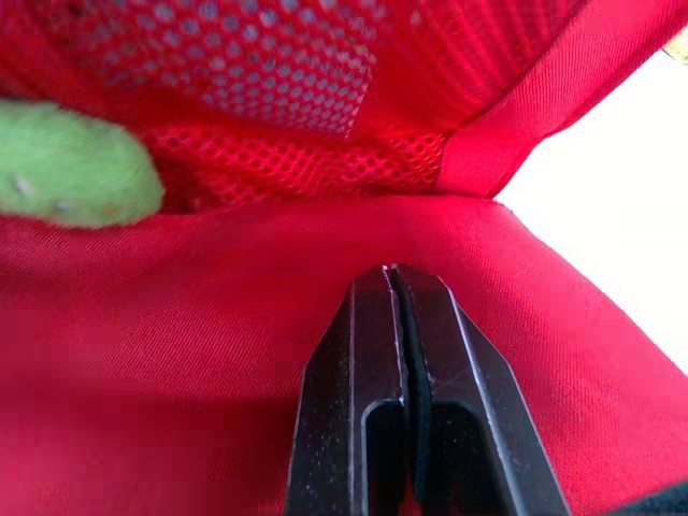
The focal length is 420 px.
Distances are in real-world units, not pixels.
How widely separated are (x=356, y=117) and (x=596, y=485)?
0.090 m

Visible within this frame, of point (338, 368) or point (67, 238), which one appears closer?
point (338, 368)

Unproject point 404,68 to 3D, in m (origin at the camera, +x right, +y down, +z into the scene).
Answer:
(0.013, -0.040, 0.089)

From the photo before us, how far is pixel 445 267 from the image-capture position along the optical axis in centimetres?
10.6

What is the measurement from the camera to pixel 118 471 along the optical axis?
71 millimetres

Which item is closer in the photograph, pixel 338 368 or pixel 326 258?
pixel 338 368

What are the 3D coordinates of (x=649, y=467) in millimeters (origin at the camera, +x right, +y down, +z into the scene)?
(55, 38, 73)

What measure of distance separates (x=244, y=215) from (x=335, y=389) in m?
0.064

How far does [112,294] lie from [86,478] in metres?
0.037

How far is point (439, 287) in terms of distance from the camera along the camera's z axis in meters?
0.077

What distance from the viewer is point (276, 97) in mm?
90

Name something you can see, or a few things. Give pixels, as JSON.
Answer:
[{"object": "open-weave mesh pocket", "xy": [270, 65]}]

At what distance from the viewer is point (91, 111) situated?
0.261 ft

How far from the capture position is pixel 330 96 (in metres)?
0.093

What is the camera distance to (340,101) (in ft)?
0.314

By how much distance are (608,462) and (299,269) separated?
0.243ft

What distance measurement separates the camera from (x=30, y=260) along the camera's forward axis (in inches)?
3.51

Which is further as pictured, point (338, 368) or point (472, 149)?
point (472, 149)
